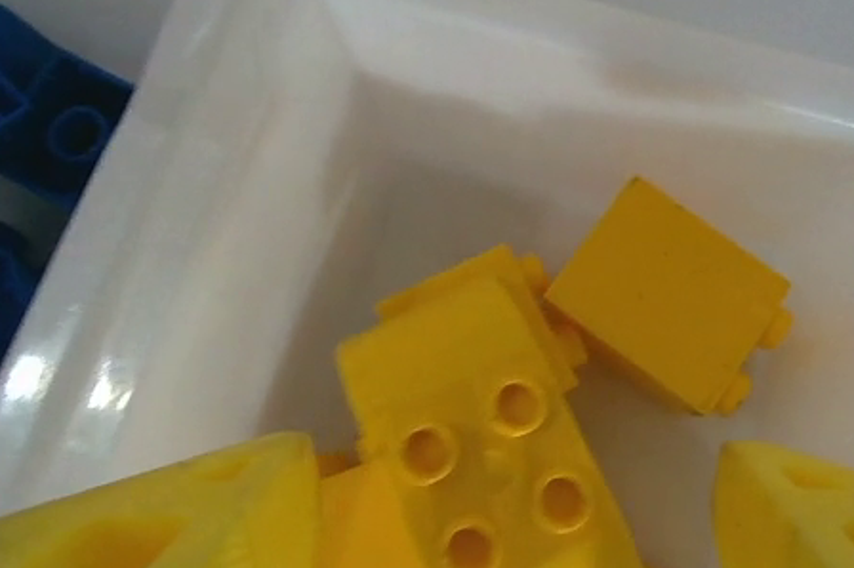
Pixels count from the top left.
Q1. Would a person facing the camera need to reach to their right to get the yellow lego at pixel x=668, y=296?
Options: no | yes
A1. no

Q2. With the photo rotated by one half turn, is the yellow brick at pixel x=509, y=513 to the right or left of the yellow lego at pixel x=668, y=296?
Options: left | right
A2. right

